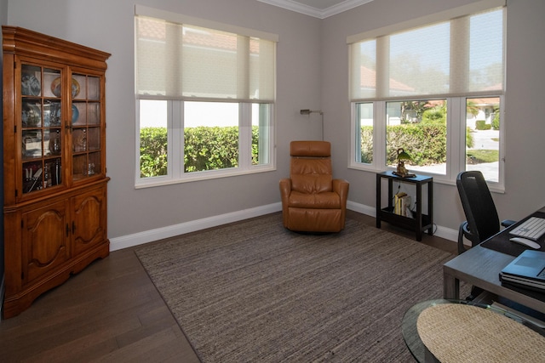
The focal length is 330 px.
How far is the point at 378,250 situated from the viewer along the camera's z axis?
354cm

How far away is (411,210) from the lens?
4238 mm

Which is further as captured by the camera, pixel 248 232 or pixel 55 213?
pixel 248 232

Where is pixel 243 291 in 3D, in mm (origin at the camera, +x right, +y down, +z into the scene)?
(-237, 914, 2723)

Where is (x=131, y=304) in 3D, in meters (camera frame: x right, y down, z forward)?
(-1.09, 0.96, 2.53)

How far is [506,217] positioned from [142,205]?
13.0ft

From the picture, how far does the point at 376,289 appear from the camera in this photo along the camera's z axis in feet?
8.91

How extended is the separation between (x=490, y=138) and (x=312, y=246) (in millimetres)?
2246

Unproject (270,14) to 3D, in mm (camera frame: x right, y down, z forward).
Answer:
(-30, -2386, 4652)

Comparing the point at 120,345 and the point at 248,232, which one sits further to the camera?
the point at 248,232

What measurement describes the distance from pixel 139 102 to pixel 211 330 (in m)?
2.65

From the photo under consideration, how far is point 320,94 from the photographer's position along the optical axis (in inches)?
213

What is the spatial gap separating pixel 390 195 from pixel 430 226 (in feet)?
2.30

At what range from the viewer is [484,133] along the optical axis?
11.6 feet

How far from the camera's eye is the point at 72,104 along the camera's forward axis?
294cm

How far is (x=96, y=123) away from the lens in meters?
3.21

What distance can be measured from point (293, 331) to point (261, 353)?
30 cm

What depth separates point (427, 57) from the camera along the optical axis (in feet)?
12.9

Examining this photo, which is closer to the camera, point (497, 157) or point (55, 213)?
point (55, 213)

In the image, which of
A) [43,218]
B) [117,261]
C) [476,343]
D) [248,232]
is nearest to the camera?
[476,343]

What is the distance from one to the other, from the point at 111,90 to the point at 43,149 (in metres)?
1.10

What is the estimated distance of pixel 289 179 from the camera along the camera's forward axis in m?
4.24

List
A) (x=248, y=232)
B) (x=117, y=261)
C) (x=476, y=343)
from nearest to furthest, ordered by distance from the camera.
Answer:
(x=476, y=343), (x=117, y=261), (x=248, y=232)
